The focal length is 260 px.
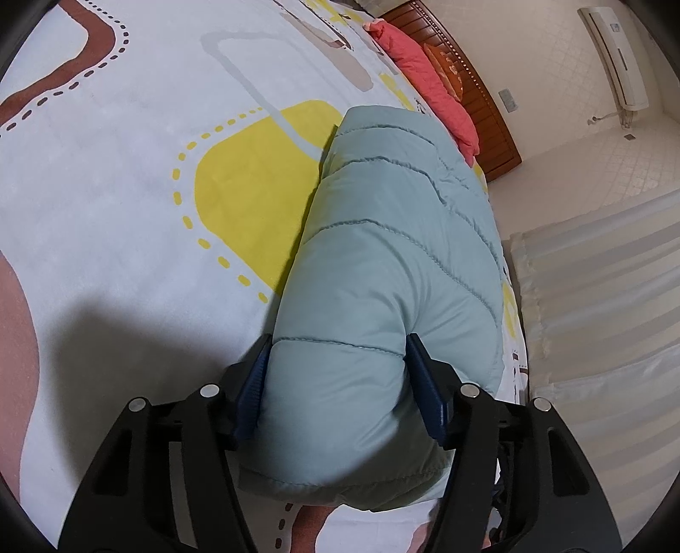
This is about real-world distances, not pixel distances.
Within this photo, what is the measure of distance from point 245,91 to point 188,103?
0.169ft

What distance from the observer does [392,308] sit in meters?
0.10

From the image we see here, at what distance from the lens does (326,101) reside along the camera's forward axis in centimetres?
22.3

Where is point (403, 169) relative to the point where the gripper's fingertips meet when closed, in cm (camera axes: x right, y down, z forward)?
(3.6, -9.5, 0.7)

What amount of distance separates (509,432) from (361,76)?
1.617ft

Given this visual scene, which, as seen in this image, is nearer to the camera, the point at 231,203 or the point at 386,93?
the point at 231,203

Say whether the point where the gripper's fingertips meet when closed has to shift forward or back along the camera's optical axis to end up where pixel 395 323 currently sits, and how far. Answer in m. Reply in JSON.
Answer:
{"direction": "back", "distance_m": 0.032}

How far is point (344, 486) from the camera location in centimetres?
7.1

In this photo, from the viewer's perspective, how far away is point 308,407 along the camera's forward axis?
3.05 inches

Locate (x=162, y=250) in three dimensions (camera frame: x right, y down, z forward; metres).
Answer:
(-0.069, -0.010, 0.085)

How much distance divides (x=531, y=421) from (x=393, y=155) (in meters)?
0.15

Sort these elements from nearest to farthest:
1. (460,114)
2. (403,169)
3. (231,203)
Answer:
1. (231,203)
2. (403,169)
3. (460,114)

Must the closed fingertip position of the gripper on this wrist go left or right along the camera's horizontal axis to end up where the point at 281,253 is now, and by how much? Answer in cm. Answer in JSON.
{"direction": "left", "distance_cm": 3.0}

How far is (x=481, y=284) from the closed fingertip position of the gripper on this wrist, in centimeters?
9.3

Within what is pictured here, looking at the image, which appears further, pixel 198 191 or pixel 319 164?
pixel 319 164

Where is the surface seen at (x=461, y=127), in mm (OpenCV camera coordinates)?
(593, -721, 1037)

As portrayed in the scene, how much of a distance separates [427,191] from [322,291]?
86 mm

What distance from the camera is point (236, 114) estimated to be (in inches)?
5.12

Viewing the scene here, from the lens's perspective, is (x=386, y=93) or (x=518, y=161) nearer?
(x=386, y=93)

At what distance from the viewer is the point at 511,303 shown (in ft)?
2.73

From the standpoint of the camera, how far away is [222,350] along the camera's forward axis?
9.5cm

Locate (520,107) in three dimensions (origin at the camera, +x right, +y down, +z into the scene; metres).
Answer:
(1.240, -1.158, 1.206)

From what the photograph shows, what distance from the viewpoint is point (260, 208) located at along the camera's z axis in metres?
0.13

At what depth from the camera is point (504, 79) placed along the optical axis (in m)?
1.11

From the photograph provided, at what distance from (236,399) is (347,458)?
0.137 feet

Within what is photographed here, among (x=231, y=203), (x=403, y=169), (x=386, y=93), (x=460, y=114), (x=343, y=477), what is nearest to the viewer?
(x=343, y=477)

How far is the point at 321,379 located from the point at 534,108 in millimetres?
2101
